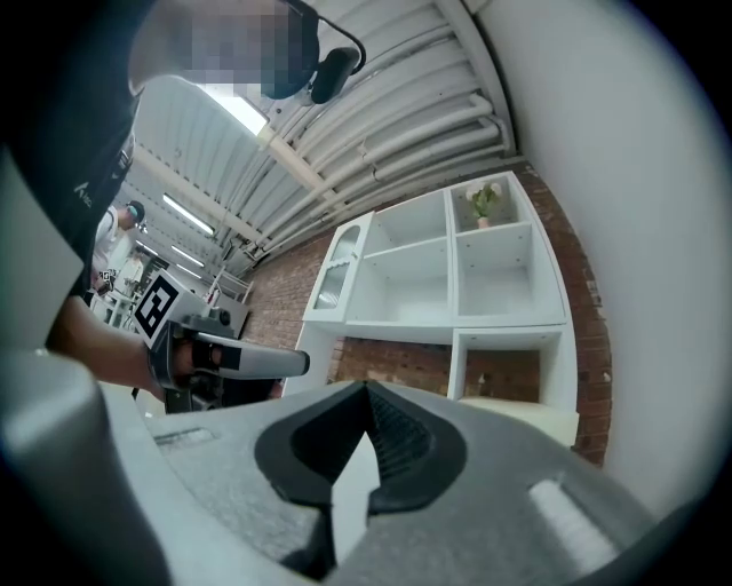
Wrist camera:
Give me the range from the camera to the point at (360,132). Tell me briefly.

Relative to the camera, the point at (360,132) sits at a depth of 132 centimeters.

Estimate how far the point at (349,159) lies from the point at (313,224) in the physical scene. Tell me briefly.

Going straight from the point at (313,224) to the point at (349,159) covers 88 centimeters.

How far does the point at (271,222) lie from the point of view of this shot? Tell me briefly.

The point at (271,222) lies at roughly 277 centimeters from the camera.

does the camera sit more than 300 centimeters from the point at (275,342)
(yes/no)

no

